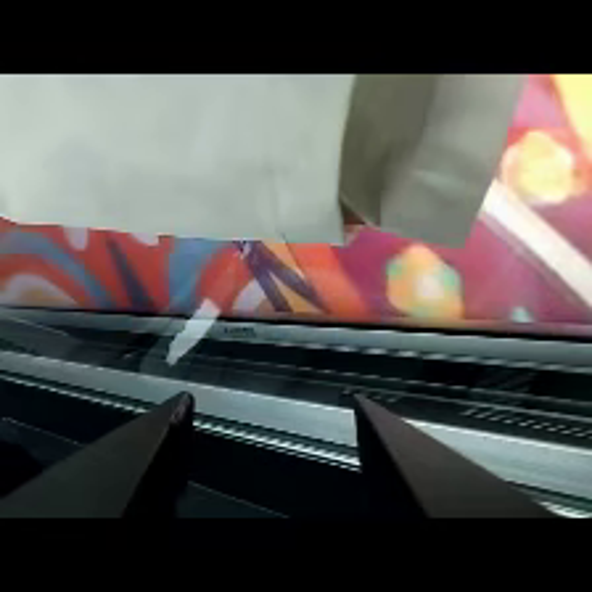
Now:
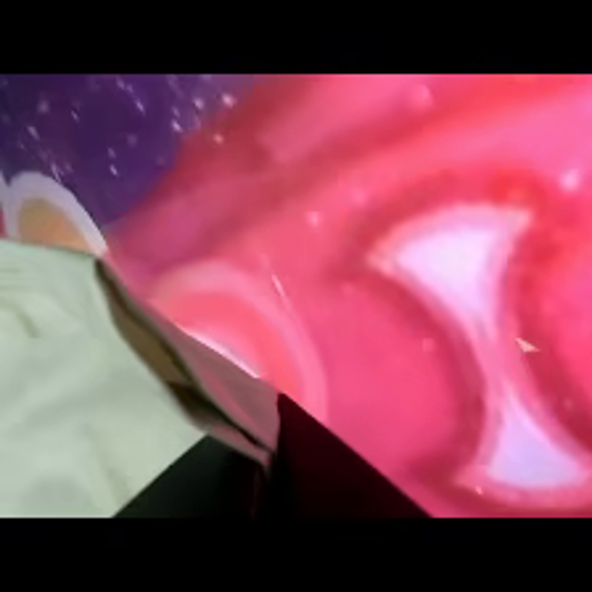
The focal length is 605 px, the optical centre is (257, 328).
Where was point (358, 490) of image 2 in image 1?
on the gripper
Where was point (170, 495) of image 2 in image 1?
on the gripper
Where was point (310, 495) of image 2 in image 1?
on the gripper
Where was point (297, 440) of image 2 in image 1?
on the gripper
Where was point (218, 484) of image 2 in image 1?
on the gripper
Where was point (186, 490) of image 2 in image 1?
on the gripper
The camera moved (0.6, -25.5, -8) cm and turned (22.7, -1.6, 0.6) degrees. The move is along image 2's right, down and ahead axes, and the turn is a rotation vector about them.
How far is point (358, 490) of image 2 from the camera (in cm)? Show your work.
Match in image 1: it moves with the camera, so can't triangulate
Depth ~ 10.7 cm
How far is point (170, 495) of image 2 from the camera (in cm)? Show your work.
Match in image 1: it moves with the camera, so can't triangulate
Depth ~ 10.5 cm
